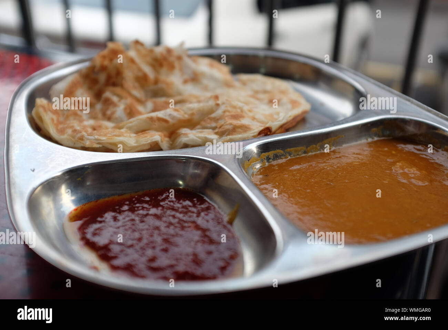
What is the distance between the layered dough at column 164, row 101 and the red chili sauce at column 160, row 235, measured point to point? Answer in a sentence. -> I get 11.0 centimeters.
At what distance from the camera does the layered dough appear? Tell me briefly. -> Estimated at 36.1 centimeters.
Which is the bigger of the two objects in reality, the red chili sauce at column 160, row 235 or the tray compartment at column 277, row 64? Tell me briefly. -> Probably the tray compartment.
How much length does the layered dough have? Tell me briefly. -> 15.0 centimeters end to end.
